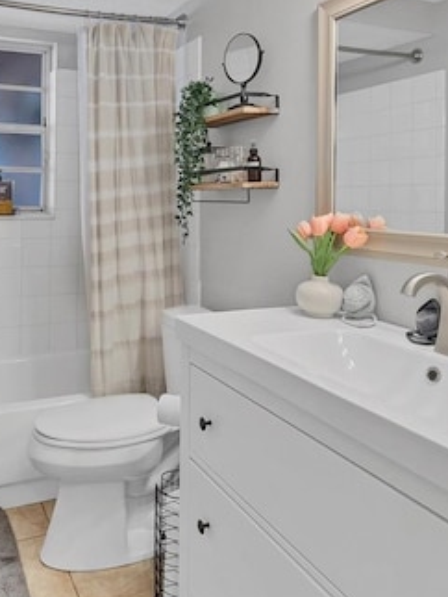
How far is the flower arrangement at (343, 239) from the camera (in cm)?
159.6
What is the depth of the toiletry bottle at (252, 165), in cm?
201.2
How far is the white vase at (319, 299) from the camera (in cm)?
158.7
